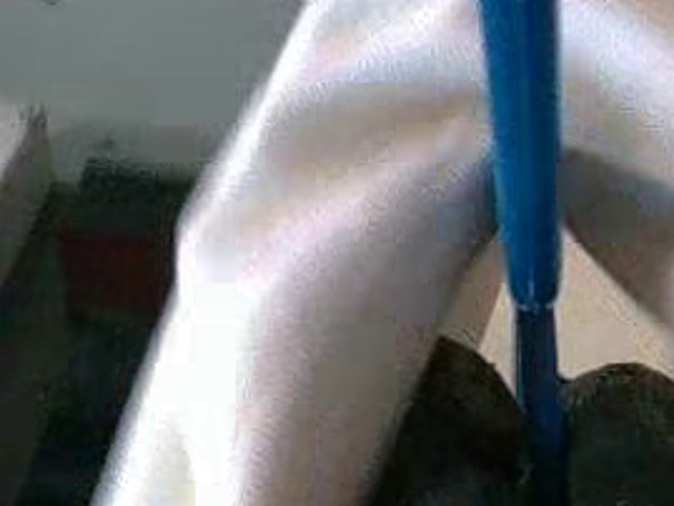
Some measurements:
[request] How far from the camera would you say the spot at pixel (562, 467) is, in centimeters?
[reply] Approximately 7.8 cm.
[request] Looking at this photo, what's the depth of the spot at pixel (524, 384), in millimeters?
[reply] 76 mm, roughly.
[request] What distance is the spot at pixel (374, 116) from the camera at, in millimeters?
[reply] Somewhere near 100 mm.
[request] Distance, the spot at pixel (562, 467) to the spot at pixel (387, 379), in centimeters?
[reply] About 1.6 cm.
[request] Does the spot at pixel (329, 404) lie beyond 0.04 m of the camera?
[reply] yep
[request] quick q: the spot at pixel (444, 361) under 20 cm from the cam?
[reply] yep
